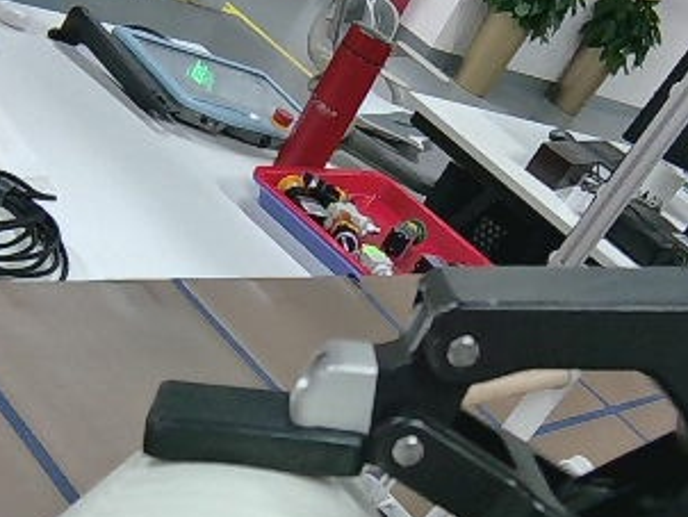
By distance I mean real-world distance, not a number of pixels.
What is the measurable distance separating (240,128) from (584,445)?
0.65 metres

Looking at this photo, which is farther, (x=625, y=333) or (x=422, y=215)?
(x=422, y=215)

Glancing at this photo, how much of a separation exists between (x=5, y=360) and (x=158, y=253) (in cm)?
40.4

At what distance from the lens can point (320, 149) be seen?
141.6cm

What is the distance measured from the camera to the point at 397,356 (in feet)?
0.59

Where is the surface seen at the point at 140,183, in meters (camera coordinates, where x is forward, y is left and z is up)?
(1.184, 0.226, 0.083)

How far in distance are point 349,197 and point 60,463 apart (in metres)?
0.84

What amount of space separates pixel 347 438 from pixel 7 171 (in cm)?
90.1

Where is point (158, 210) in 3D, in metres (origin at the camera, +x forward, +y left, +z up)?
(1.153, 0.201, 0.051)

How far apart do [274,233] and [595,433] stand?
0.44m

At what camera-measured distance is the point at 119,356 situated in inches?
29.24

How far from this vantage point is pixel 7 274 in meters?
0.89

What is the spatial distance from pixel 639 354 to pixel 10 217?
864 millimetres

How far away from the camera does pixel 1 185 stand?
0.98 meters

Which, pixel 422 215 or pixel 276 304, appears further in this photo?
pixel 422 215

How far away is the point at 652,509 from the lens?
18.4 cm

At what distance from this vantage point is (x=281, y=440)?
6.93 inches

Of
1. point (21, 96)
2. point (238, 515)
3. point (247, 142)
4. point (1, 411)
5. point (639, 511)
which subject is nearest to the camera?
point (238, 515)

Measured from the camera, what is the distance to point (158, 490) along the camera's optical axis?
16.5 cm

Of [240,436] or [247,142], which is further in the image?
[247,142]

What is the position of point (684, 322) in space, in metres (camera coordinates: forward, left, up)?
(0.174, -0.056, -0.011)

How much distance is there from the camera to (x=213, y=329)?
33.24 inches

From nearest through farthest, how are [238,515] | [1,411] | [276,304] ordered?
[238,515] → [1,411] → [276,304]
